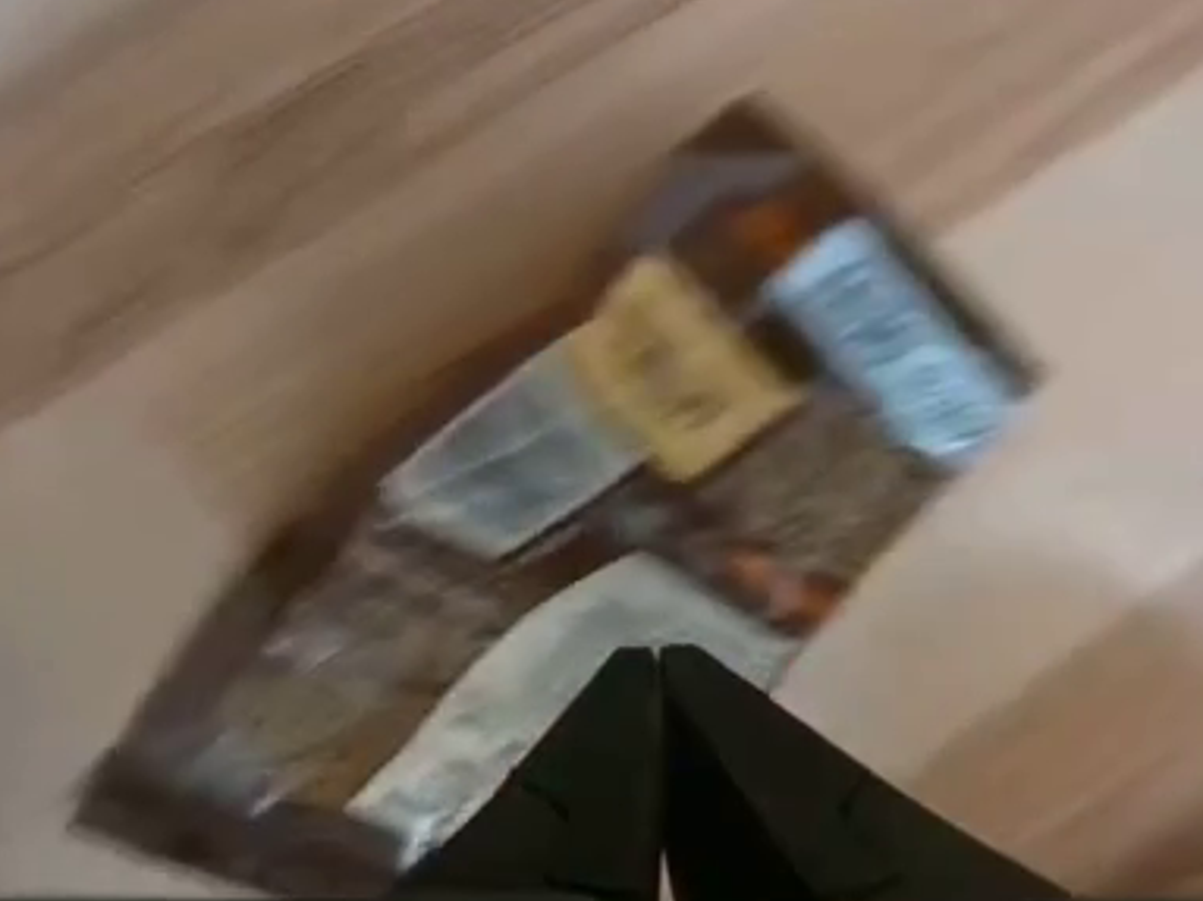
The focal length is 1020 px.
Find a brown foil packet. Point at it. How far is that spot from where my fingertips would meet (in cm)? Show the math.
Where the fingertips would meet: pixel (668, 696), depth ≈ 11.0 cm
Brown foil packet: pixel (664, 466), depth ≈ 12.6 cm
Forward = object depth - fingertip depth = 12.6 - 11.0 = 1.6 cm
Right of the fingertips ≈ 0.1 cm
Down from the fingertips ≈ -2.6 cm
Total distance = sqrt(forward^2 + right^2 + down^2) = sqrt(1.6^2 + 0.1^2 + (-2.6)^2) = 3.1 cm
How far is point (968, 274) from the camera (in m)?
0.144
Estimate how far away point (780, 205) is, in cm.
12.2
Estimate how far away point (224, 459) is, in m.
0.120
